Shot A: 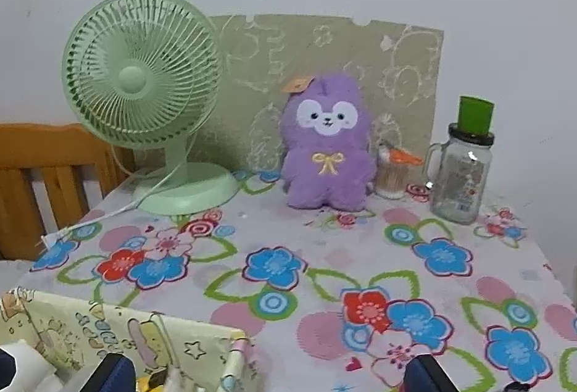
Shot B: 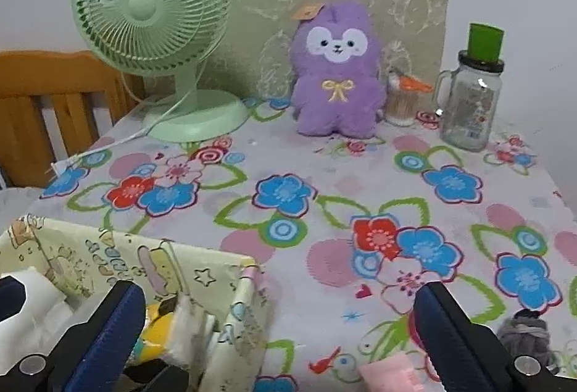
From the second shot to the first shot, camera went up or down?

up

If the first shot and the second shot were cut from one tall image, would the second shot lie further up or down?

down

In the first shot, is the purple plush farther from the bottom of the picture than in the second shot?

no

